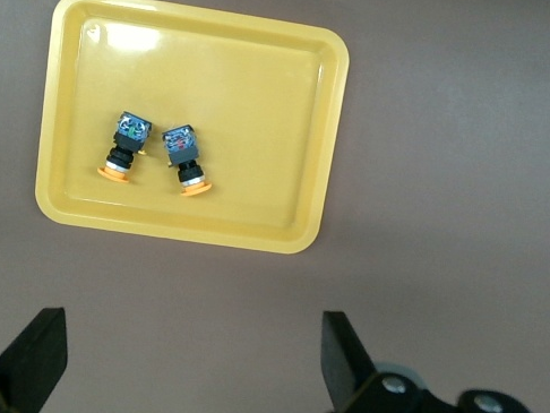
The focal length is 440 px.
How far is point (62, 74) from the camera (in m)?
0.491
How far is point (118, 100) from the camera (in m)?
0.518
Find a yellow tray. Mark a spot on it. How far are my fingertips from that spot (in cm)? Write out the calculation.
Where the fingertips would meet: pixel (198, 320), depth ≈ 16.4 cm
Yellow tray: pixel (255, 83), depth ≈ 52.2 cm
Forward = object depth − fingertip depth = 52.2 − 16.4 = 35.8 cm
Right of the fingertips ≈ 4.4 cm
Down from the fingertips ≈ -15.3 cm
Total distance = √(forward² + right² + down²) = √(35.8² + 4.4² + (-15.3)²) = 39.2 cm
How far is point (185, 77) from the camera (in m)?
0.518
